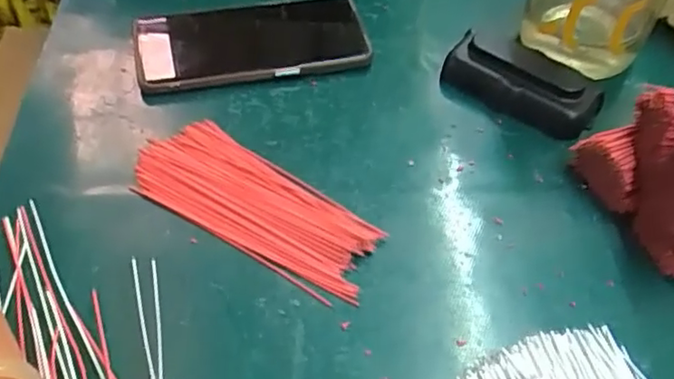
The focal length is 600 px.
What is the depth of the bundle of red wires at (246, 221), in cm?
35.4
